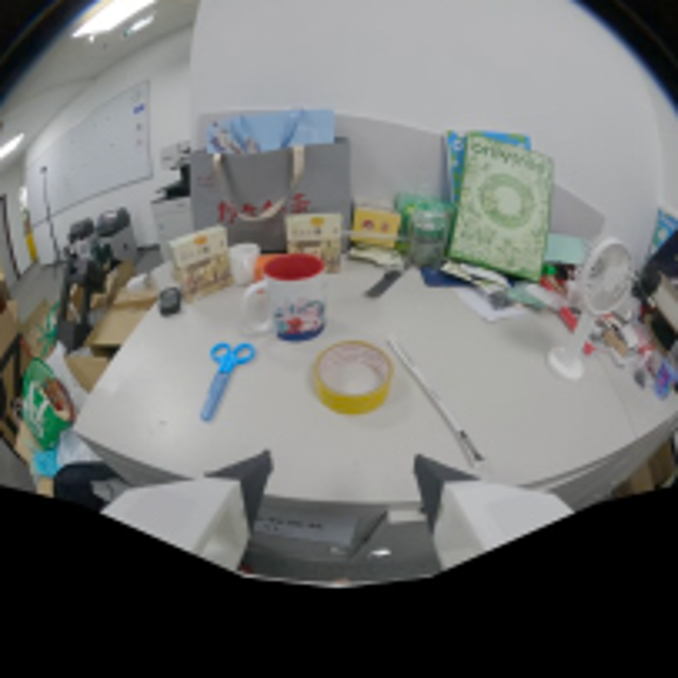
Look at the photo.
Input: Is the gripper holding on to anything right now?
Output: No, it's empty
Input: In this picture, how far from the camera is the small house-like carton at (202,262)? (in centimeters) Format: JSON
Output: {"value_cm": 44.5}
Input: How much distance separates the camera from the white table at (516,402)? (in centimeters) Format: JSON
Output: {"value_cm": 30.6}
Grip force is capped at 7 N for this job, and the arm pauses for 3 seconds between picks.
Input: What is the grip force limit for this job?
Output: The grip force is limited to 7 N.
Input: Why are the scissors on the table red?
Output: They're blue, not red
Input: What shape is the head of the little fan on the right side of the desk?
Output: The fan's head is round.
